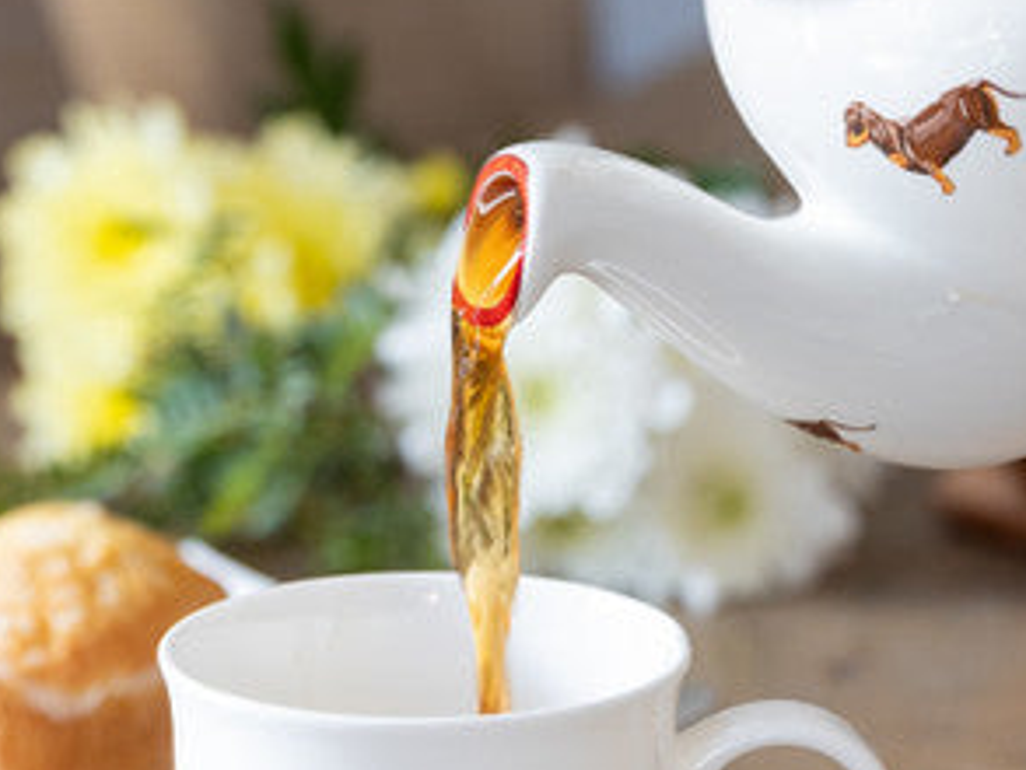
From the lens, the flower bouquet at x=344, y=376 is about 1150 millimeters away.
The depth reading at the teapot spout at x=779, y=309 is 734 millimeters.
